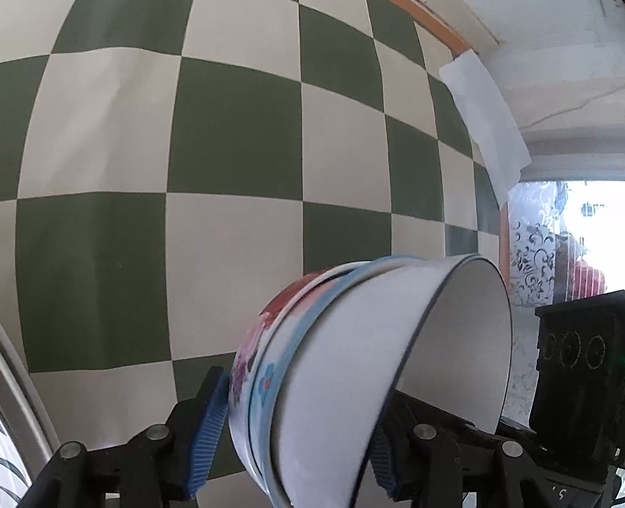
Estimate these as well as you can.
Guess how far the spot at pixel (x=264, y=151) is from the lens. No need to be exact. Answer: 16 cm
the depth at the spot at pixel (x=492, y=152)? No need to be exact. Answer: 33 cm
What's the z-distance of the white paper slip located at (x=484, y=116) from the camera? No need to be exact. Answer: 32 cm
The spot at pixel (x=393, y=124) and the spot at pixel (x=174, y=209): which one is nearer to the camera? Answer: The spot at pixel (x=174, y=209)
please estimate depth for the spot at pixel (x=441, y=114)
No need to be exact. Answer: 27 cm
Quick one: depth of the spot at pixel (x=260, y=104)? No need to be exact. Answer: 16 cm
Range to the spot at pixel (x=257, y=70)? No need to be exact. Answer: 16 cm
